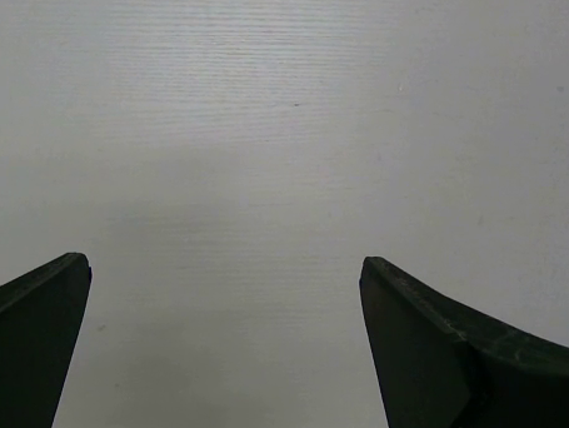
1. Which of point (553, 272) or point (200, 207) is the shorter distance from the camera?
Point (200, 207)
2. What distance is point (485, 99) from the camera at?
About 394 mm
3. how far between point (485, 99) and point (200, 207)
About 235 mm
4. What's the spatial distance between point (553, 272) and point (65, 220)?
About 384 mm
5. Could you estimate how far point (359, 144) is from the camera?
About 376 mm
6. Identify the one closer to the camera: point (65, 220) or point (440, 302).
Point (440, 302)
